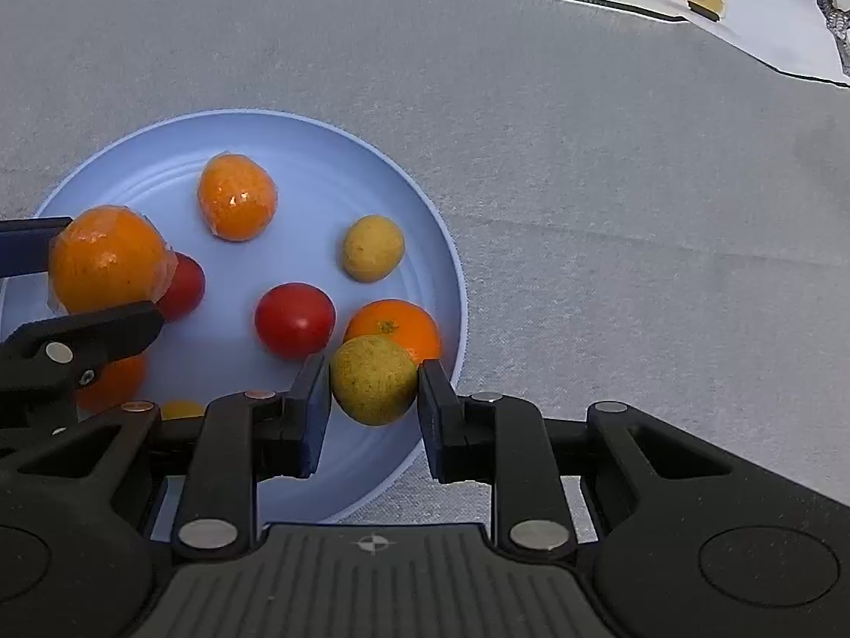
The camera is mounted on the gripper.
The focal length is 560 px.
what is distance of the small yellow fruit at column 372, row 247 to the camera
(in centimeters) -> 24.0
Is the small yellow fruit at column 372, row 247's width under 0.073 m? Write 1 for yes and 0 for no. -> 1
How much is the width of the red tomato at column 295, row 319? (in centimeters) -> 3.2
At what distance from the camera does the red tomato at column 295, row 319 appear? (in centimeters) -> 21.6
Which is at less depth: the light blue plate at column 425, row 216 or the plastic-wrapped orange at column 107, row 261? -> plastic-wrapped orange
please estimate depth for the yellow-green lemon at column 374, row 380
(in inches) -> 5.3
